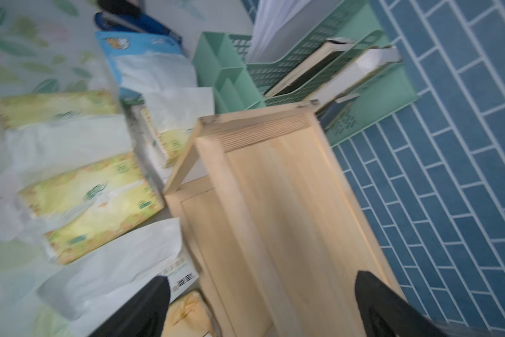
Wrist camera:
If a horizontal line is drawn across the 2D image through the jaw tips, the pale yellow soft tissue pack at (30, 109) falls above it.
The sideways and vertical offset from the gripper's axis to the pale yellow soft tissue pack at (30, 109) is 30.2 cm left and 4.1 cm up.
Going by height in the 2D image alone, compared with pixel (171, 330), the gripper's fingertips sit higher.
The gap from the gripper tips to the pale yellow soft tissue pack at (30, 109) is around 36.3 cm.
